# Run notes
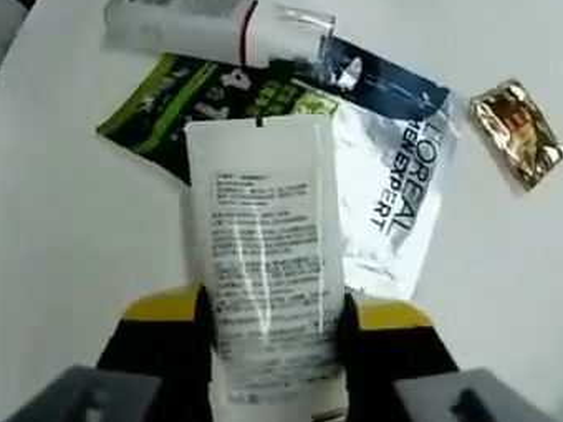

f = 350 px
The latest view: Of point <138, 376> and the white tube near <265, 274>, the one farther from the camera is the white tube near <265, 274>.
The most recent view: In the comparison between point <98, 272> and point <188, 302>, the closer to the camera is point <188, 302>.
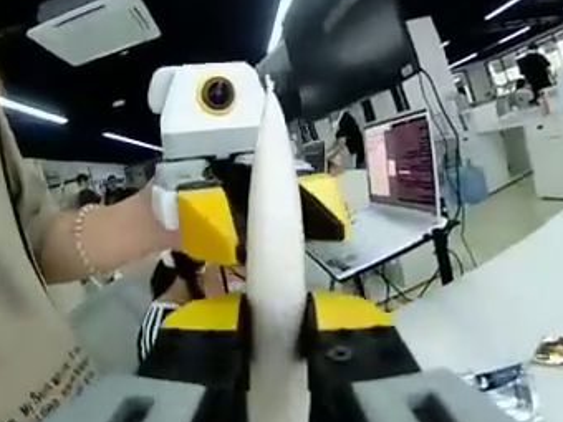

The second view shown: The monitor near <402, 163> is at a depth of 30.3 inches.
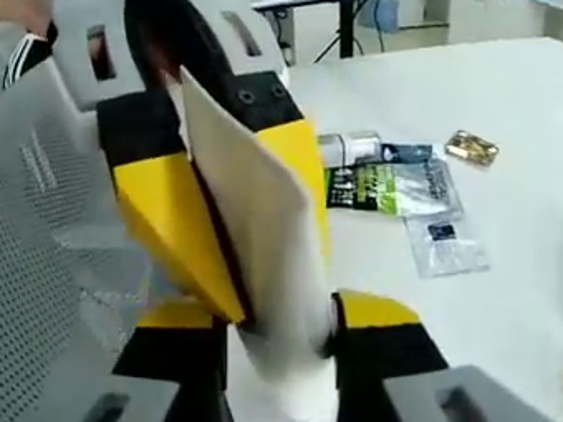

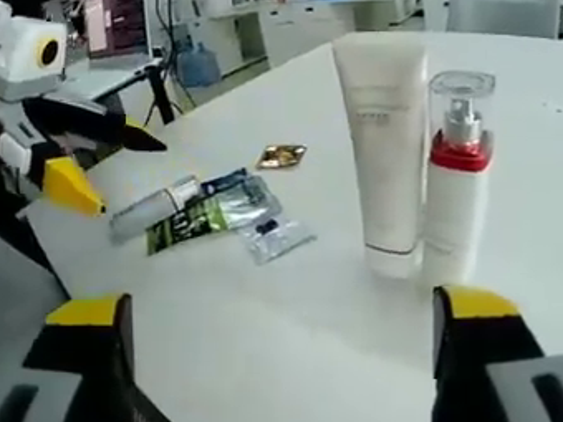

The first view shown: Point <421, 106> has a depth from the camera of 6.5 inches.
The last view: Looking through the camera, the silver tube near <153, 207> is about 15.7 inches away.
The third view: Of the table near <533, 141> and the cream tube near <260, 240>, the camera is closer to the cream tube.
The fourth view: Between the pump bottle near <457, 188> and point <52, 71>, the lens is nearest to the pump bottle near <457, 188>.
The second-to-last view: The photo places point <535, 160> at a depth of 13.3 inches.
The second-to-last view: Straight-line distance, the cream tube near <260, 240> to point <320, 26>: 86.3 inches.
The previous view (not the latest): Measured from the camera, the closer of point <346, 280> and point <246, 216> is point <246, 216>.
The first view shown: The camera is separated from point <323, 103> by 6.2 inches.
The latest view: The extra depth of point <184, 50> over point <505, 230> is 131.9 inches.
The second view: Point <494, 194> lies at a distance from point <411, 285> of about 76.3 inches.
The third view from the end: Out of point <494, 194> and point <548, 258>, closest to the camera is point <548, 258>.
